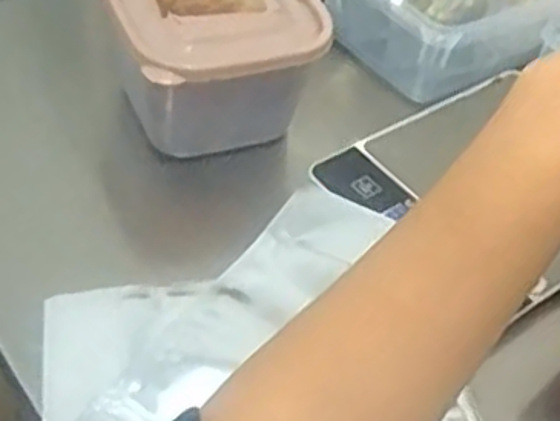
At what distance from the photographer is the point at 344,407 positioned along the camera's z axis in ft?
0.96

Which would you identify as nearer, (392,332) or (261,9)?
(392,332)

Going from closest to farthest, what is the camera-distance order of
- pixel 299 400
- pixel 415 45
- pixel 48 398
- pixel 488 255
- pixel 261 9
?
pixel 488 255 → pixel 299 400 → pixel 48 398 → pixel 261 9 → pixel 415 45

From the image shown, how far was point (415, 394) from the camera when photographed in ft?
0.95

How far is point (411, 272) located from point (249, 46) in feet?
0.86

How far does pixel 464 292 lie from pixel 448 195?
0.03 m

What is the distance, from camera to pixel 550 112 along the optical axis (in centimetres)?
25.8

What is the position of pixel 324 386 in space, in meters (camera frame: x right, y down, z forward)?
(0.014, 0.057, 0.294)

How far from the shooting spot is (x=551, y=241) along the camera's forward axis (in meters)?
0.27

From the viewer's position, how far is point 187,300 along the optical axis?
46.7 centimetres

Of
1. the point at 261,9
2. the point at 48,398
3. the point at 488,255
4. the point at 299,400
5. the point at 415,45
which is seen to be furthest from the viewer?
the point at 415,45

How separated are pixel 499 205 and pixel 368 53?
1.274ft

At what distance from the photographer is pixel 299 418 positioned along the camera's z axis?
29.7cm

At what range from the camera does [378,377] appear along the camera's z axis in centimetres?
28.9

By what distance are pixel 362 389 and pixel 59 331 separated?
213mm

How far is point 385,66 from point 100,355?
302mm

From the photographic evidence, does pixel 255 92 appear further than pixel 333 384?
Yes

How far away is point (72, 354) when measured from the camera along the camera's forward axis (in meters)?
0.44

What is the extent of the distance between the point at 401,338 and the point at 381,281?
19 millimetres

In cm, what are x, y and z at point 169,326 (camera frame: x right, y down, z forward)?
(-5.6, 5.9, 45.2)

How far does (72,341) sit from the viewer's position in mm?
447

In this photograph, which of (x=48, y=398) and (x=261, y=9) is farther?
(x=261, y=9)

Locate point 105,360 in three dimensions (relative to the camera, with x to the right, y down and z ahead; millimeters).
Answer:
(-87, 74, 441)
